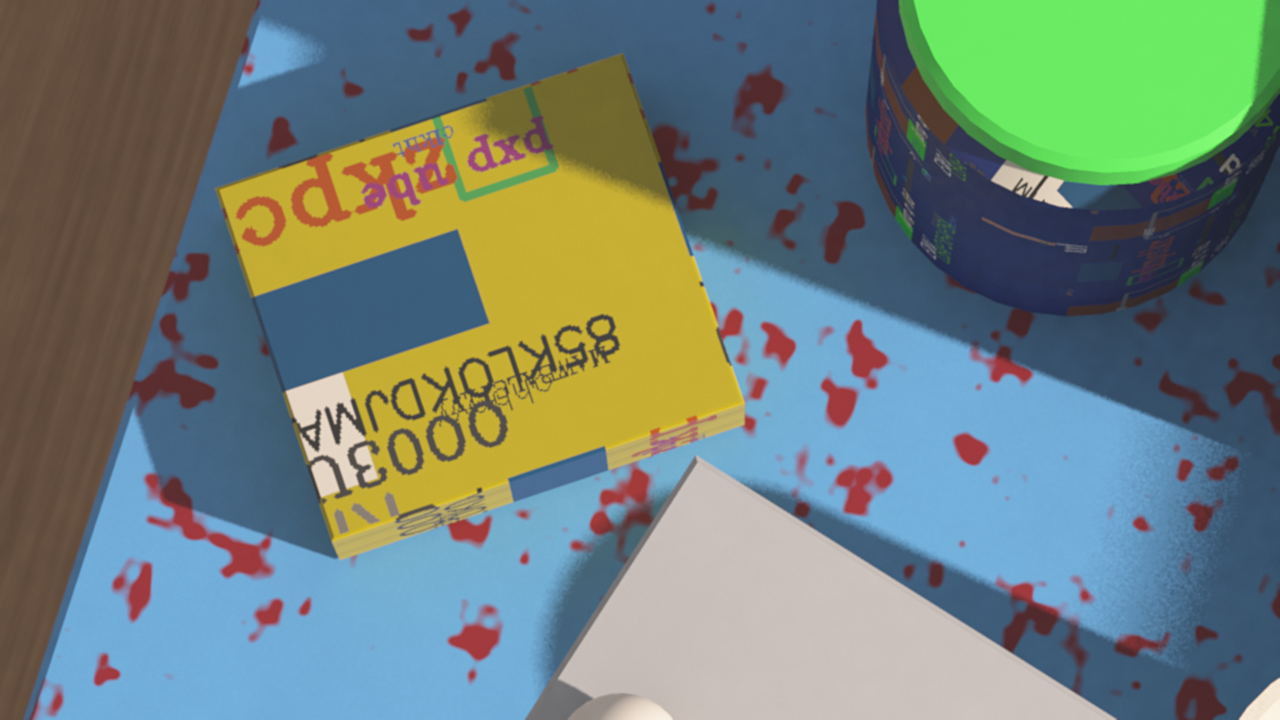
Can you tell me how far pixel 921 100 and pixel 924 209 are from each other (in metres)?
0.068

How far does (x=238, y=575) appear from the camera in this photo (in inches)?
46.39

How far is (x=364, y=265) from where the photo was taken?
1.162m

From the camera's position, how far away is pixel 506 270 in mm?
1162

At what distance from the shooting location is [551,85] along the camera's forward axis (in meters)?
1.169

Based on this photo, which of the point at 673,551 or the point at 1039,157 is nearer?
the point at 673,551

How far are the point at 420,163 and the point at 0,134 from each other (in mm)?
687

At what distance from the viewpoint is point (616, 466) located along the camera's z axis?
1179mm

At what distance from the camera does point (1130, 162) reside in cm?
105.8

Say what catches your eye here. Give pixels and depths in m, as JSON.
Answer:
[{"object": "box", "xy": [481, 306], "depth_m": 1.160}]

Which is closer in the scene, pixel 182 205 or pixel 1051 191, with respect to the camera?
pixel 1051 191

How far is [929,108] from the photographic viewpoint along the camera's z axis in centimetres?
107.8

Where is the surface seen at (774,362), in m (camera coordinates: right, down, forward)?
(0.028, 0.001, 1.185)

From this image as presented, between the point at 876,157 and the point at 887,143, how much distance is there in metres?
0.030

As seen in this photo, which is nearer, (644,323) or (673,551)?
(673,551)

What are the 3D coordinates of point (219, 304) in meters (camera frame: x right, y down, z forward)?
(-0.088, -0.012, 1.189)

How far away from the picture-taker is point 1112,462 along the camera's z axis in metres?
1.180

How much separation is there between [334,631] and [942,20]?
20.4 cm
